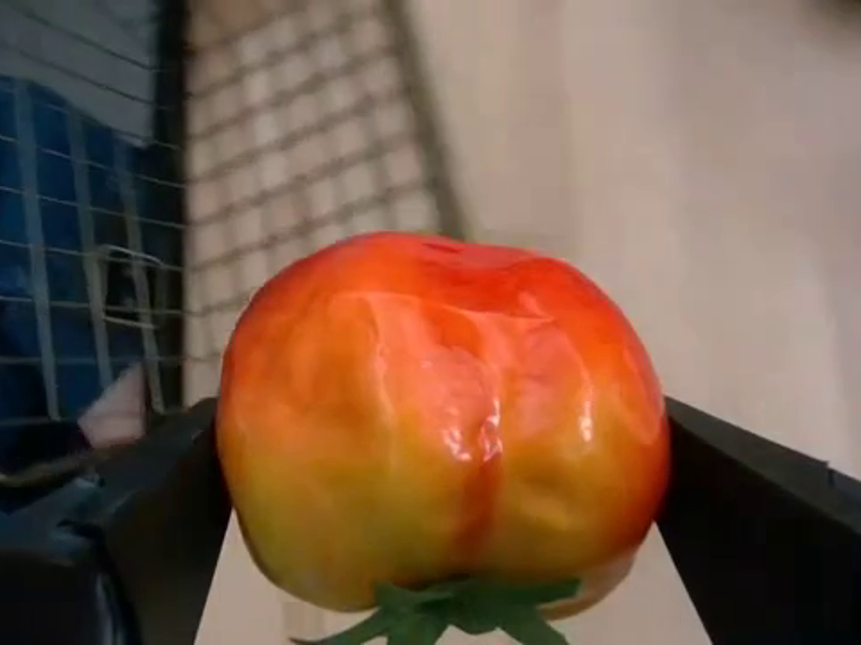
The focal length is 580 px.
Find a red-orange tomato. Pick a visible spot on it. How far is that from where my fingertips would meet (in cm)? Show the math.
Where the fingertips would meet: pixel (448, 422), depth ≈ 10.9 cm
Red-orange tomato: pixel (443, 421), depth ≈ 7.3 cm
Forward = object depth - fingertip depth = 7.3 - 10.9 = -3.6 cm
Right of the fingertips ≈ -0.4 cm
Down from the fingertips ≈ -0.6 cm
Total distance = √(forward² + right² + down²) = √((-3.6)² + (-0.4)² + (-0.6)²) = 3.7 cm
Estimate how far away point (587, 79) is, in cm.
28.5
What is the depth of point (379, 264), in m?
0.086
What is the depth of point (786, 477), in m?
0.072
